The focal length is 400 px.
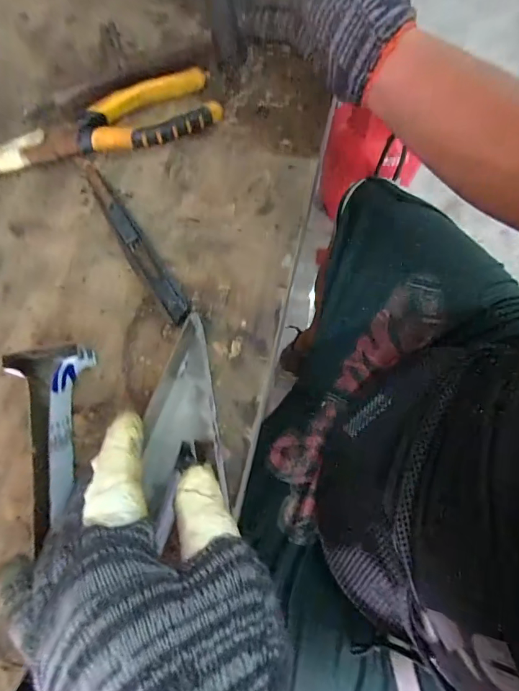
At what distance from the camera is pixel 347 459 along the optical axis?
0.372m

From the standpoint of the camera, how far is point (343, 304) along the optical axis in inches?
19.03

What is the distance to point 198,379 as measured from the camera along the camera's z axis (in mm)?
258

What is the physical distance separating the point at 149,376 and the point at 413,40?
28.1cm

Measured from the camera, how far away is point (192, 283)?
0.280 metres

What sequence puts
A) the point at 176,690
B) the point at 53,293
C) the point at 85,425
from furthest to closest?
the point at 53,293 → the point at 85,425 → the point at 176,690

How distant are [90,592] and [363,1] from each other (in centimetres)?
34.5

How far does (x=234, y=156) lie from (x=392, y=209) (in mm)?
288

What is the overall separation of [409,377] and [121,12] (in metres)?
0.424

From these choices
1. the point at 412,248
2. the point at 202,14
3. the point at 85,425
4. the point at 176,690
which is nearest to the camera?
the point at 176,690

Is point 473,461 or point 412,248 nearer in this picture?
point 473,461

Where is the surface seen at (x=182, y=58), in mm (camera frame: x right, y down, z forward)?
(-63, -233, 326)

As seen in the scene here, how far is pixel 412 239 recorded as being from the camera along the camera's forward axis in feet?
1.619

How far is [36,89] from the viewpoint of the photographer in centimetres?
34.0

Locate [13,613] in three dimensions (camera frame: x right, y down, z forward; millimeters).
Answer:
(-114, 125, 187)

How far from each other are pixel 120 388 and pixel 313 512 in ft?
0.731

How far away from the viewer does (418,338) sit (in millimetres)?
421

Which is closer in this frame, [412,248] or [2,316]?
[2,316]

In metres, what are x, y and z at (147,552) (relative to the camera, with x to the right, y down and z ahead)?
(-0.046, 0.086, 0.167)

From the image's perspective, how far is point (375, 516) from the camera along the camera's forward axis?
31.8 centimetres

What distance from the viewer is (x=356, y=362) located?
1.442ft

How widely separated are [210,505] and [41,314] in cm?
18.1

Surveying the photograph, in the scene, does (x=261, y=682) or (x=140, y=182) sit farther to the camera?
(x=140, y=182)
